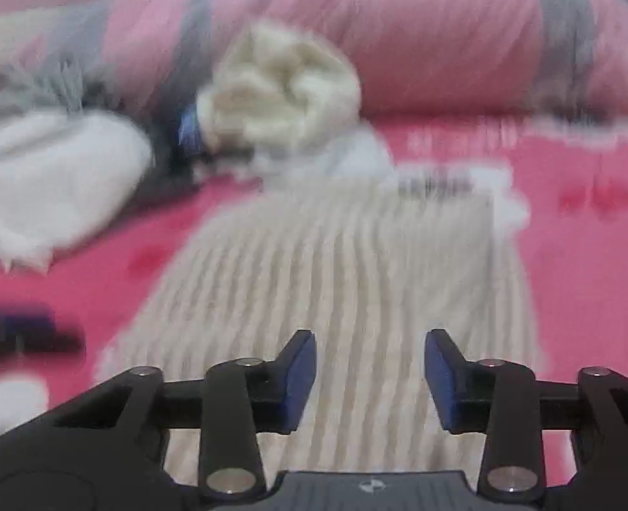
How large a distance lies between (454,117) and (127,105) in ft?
1.862

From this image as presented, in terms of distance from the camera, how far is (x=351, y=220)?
1.052ft

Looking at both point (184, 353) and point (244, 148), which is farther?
point (244, 148)

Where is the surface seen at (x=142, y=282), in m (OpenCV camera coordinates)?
(-0.170, 0.028, 0.457)

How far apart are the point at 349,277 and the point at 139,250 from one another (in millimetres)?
337

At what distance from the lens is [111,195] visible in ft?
1.936

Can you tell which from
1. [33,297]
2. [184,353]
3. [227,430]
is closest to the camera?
[227,430]

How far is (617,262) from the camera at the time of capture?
14.71 inches

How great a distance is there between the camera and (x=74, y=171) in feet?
1.895

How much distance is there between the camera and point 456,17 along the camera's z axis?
0.658 meters

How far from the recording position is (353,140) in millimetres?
661

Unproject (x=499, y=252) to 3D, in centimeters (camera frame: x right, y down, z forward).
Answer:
(13.0, -0.1, 32.2)

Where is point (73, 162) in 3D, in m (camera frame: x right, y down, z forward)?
(-0.327, -0.118, 0.583)

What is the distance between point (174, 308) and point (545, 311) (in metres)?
0.263

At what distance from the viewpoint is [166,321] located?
27.0 centimetres

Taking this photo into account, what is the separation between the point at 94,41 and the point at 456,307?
796 millimetres

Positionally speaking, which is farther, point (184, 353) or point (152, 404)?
point (184, 353)

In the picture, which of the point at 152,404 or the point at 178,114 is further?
the point at 178,114

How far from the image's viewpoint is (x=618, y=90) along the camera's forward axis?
27.51 inches

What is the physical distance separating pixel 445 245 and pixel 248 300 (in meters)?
0.125

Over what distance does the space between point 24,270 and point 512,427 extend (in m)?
0.580

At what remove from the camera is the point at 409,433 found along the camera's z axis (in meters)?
0.201

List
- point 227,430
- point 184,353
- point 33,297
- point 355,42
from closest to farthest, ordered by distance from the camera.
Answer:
point 227,430, point 184,353, point 33,297, point 355,42
